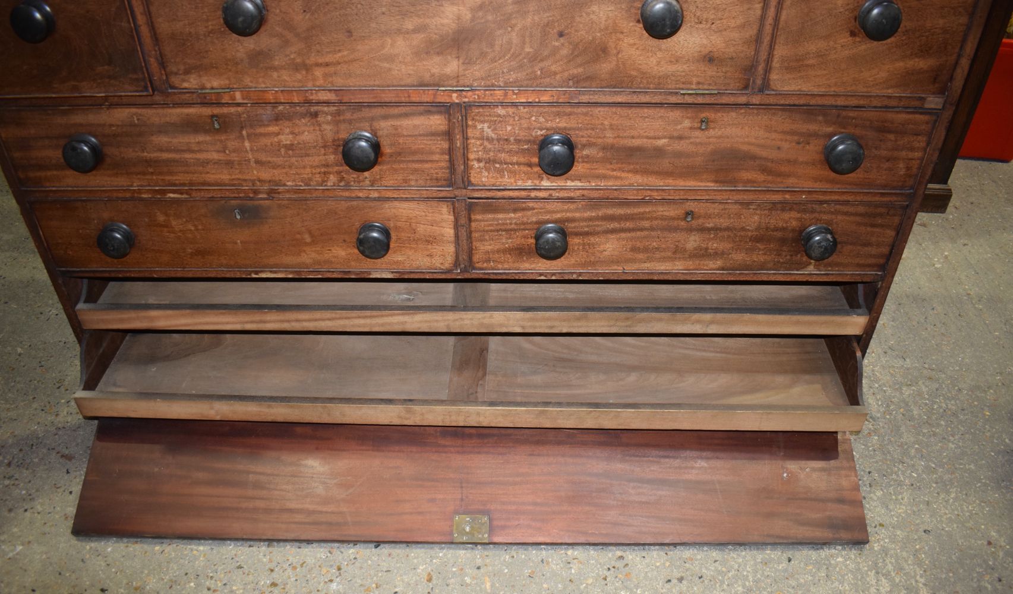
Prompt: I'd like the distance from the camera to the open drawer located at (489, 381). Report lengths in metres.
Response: 1.44

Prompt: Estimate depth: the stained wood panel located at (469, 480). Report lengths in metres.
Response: 1.43

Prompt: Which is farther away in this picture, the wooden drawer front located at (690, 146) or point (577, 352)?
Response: point (577, 352)

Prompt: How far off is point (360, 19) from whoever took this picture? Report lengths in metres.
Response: 1.11

